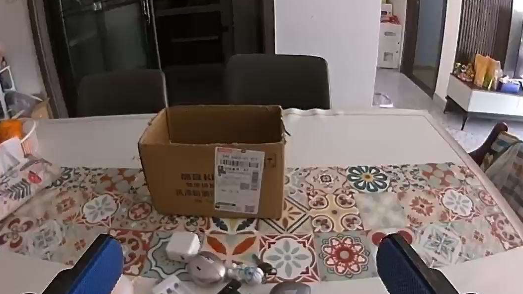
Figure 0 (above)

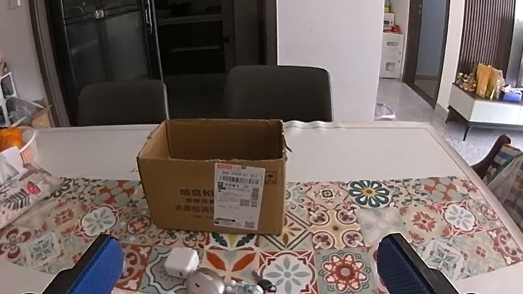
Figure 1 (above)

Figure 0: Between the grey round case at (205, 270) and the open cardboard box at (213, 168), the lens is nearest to the grey round case.
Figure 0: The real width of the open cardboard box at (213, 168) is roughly nine inches.
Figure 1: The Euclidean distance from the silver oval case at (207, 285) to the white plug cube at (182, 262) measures two inches.
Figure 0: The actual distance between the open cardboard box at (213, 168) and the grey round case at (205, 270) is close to six inches.
